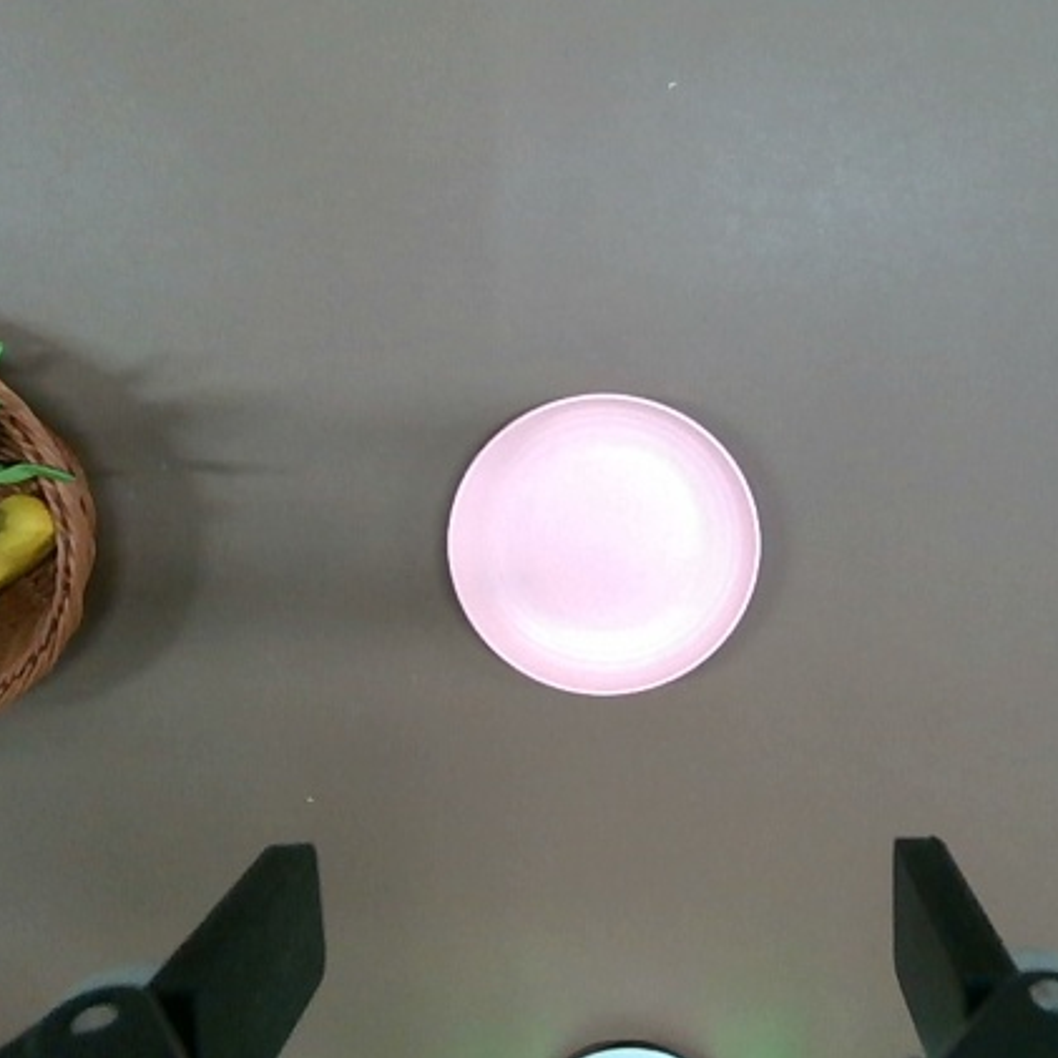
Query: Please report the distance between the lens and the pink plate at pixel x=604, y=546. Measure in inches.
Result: Roughly 24.7 inches from the viewpoint.
